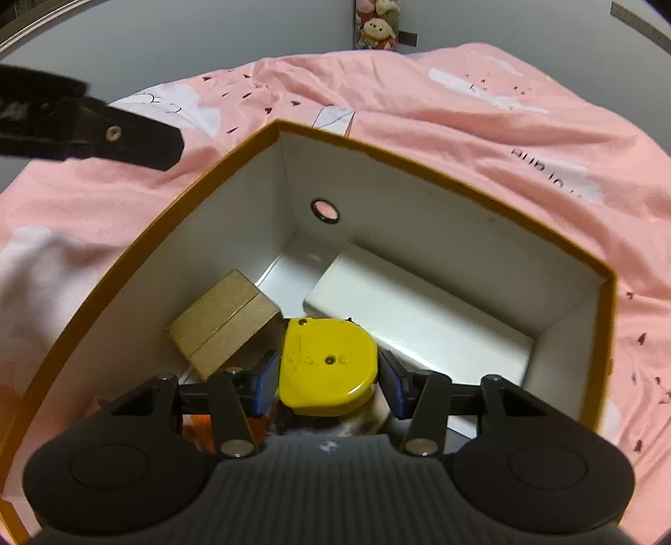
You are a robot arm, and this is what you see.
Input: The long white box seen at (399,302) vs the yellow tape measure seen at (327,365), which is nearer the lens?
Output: yellow tape measure
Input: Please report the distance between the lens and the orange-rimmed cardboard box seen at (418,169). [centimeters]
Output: 14.5
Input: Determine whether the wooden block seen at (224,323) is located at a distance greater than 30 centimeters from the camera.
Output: Nope.
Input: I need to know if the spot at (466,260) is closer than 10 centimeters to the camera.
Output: Nope.
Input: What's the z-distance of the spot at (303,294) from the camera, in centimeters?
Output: 23.5
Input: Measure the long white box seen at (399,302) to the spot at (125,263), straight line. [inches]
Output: 6.4
